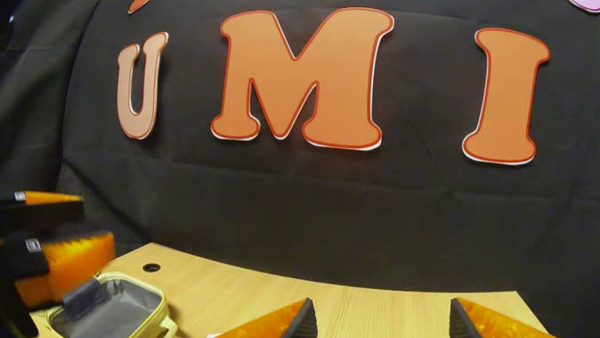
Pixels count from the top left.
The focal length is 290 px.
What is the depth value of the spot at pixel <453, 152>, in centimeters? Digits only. 48.7
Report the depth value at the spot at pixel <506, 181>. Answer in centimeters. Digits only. 46.3
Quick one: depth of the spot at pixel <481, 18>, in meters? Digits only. 0.401
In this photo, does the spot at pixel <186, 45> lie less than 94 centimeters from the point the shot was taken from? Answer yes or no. Yes
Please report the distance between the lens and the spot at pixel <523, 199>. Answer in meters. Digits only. 0.457
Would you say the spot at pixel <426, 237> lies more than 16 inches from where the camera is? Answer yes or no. Yes
